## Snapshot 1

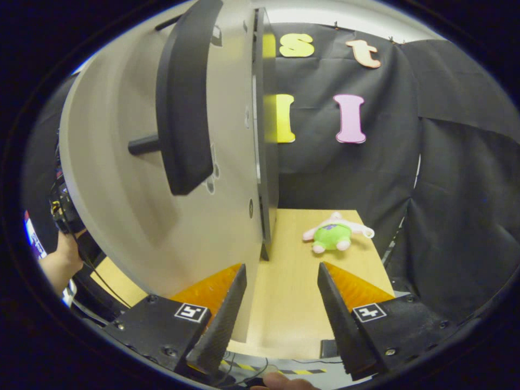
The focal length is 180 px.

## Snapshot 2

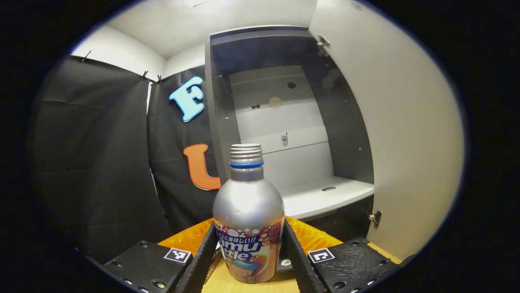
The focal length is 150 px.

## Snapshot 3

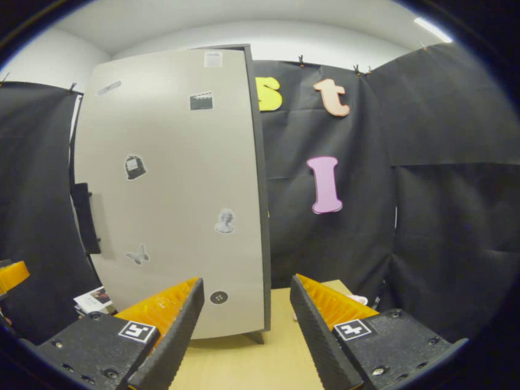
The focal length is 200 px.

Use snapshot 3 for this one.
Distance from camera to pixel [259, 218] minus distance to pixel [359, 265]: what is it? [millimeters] -410
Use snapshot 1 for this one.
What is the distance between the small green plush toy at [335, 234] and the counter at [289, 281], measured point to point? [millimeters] 192
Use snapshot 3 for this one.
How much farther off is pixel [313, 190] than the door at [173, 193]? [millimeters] 446
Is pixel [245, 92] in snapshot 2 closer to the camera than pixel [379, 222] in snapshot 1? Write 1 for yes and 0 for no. 1
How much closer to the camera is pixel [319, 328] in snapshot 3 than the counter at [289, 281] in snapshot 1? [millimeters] 323
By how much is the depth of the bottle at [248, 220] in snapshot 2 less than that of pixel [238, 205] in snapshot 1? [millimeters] 147
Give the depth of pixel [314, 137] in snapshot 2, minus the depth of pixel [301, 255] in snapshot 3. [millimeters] -169
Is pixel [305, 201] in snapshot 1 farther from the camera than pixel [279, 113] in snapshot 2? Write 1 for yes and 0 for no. 1
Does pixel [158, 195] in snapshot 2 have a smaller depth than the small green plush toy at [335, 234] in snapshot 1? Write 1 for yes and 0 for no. 0
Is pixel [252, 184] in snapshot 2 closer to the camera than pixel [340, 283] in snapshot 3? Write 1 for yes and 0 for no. 1
